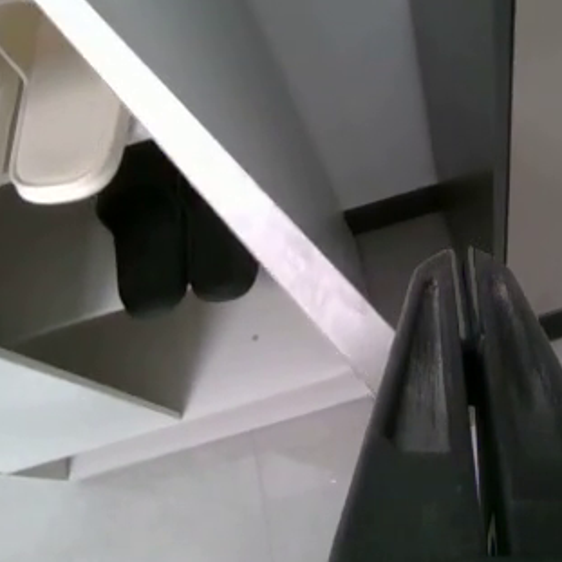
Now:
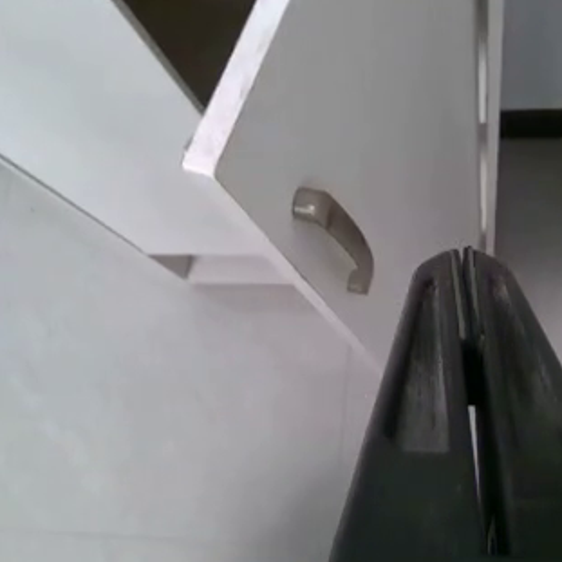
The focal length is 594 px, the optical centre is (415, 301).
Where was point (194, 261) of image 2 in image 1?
[72, 461]
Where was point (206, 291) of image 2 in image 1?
[96, 483]
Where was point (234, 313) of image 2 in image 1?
[130, 497]
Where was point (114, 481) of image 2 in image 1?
out of view
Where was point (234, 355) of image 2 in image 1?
[141, 543]
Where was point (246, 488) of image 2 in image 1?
out of view
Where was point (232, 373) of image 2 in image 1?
out of view
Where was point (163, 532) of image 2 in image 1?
out of view
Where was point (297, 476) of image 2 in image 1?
out of view
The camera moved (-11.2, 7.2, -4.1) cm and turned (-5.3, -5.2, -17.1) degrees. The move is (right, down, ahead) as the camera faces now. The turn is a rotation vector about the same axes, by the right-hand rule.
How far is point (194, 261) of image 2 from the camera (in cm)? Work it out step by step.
In image 1: (72, 461)
Lens distortion: small
With the camera's turn undone = (72, 461) rotated by (5.3, 5.2, 17.1) degrees = (122, 305)
Disparity in x = 122 - 194 = -72 px
Pixels from centre = 122 - 415 = -293 px
Depth = (focal length * move right - pixels from centre * move ahead) / disparity = (594 * (-11.2) - (-293) * (-4.1)) / (-72) = (-6652.8 - 1201.3) / (-72) = -7854.1 / (-72) = 109.1 cm
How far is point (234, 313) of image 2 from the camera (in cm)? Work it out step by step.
In image 1: (130, 497)
Lens distortion: small
With the camera's turn undone = (130, 497) rotated by (5.3, 5.2, 17.1) degrees = (164, 353)
Disparity in x = 164 - 234 = -70 px
Pixels from centre = 164 - 415 = -251 px
Depth = (focal length * move right - pixels from centre * move ahead) / disparity = (594 * (-11.2) - (-251) * (-4.1)) / (-70) = (-6652.8 - 1029.1) / (-70) = -7681.9 / (-70) = 109.7 cm
